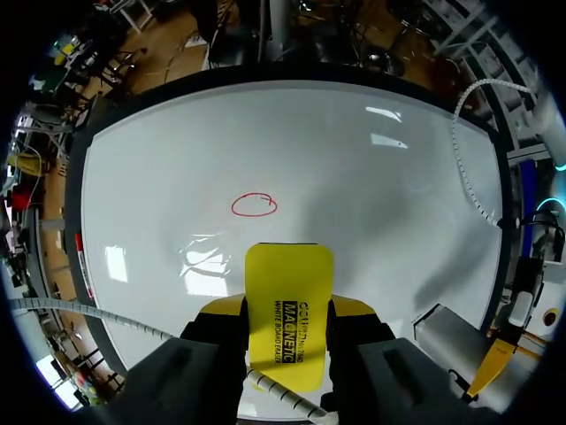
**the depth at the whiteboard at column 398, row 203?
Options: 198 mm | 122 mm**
198 mm

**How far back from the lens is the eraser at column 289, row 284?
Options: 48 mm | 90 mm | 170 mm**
90 mm

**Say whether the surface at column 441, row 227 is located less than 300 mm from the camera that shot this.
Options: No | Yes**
Yes

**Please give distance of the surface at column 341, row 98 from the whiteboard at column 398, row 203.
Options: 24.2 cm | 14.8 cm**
14.8 cm

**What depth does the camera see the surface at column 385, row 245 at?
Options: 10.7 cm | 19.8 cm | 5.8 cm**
19.8 cm

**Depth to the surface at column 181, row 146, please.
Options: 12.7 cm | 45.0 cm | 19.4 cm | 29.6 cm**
19.4 cm

